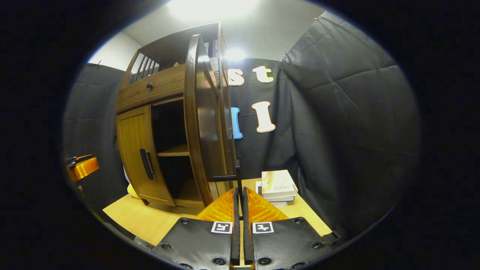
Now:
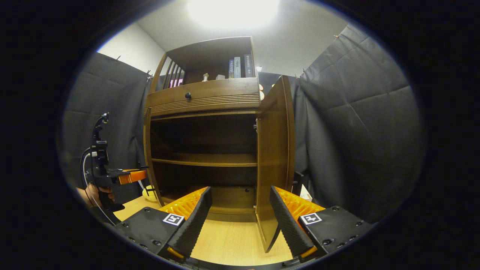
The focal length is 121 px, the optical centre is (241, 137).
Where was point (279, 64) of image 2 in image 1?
[260, 49]
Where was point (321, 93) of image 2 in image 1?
[303, 73]
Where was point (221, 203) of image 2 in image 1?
[198, 196]
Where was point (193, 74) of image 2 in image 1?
[167, 65]
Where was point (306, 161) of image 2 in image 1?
[293, 146]
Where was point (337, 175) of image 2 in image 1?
[327, 161]
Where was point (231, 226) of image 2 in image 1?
hidden
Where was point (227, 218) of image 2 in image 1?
hidden
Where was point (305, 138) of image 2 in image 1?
[291, 123]
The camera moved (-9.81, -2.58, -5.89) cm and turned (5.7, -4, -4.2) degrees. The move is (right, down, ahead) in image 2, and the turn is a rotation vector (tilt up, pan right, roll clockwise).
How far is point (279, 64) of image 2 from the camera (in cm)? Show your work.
In image 1: (260, 49)
Lens distortion: too large to triangulate
Depth ≈ 131.5 cm
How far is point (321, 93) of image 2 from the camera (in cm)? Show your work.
In image 1: (303, 73)
Lens distortion: too large to triangulate
Depth ≈ 74.1 cm
